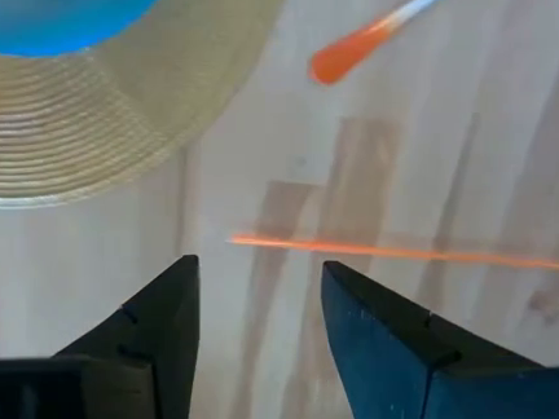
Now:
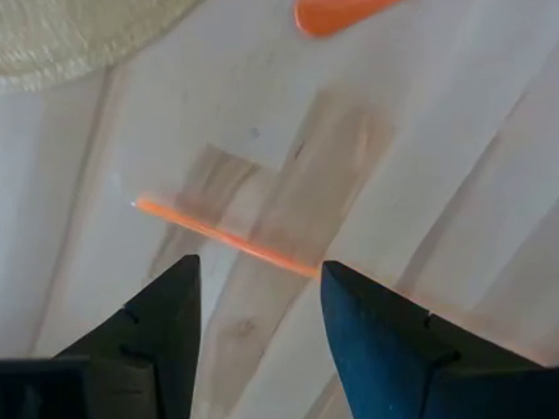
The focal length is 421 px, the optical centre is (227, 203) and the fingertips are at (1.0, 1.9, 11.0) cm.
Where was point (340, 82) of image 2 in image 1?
[355, 109]
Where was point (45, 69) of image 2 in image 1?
[137, 163]
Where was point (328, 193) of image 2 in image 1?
[367, 190]
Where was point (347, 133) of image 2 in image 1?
[368, 143]
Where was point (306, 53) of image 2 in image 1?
[324, 97]
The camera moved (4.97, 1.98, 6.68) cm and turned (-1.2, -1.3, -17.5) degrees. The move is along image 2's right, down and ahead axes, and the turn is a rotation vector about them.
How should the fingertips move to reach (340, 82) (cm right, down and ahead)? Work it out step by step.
In image 1: (355, 109)
Lens distortion: small
Without the rotation = (355, 109) rotated by (1.2, 1.3, 17.5) degrees = (390, 144)
Disparity in y = 144 − 82 = 62 px
Pixels from centre = 144 − 203 = -59 px
Depth = (focal length × move down − pixels from centre × move ahead) ÷ disparity = (421 × 1.98 − (-59) × 6.68) ÷ 62 = (833.58 − (-394.12)) ÷ 62 = 1227.7 ÷ 62 = 19.8 cm
Right of the camera = (x − centre x) × depth ÷ focal length = (340 − 227) × 19.8 ÷ 421 = 5.3 cm
Down from the camera = (y − centre y) × depth ÷ focal length = (82 − 203) × 19.8 ÷ 421 = -5.7 cm
From the fingertips = (right, down, depth) − fingertips = (5.3, -5.7, 19.8) − (1.0, 1.9, 11.0) = (4.3, -7.6, 8.8) cm
Would the fingertips close on that exact spot? no
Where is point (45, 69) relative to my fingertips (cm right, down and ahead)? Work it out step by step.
In image 1: (137, 163)
Lens distortion: small
Without the rotation = (137, 163) rotated by (1.2, 1.3, 17.5) degrees = (164, 131)
Disparity in x = 164 − 45 = 119 px
Pixels from centre = 164 − 227 = -63 px
Depth = (focal length × move right − pixels from centre × move ahead) ÷ disparity = (421 × 4.97 − (-63) × 6.68) ÷ 119 = (2092.37 − (-420.84)) ÷ 119 = 2513.21 ÷ 119 = 21.1 cm
Right of the camera = (x − centre x) × depth ÷ focal length = (45 − 227) × 21.1 ÷ 421 = -9.1 cm
Down from the camera = (y − centre y) × depth ÷ focal length = (69 − 203) × 21.1 ÷ 421 = -6.7 cm
From the fingertips = (right, down, depth) − fingertips = (-9.1, -6.7, 21.1) − (1.0, 1.9, 11.0) = (-10.1, -8.6, 10.1) cm
Would the fingertips close on that exact spot? no
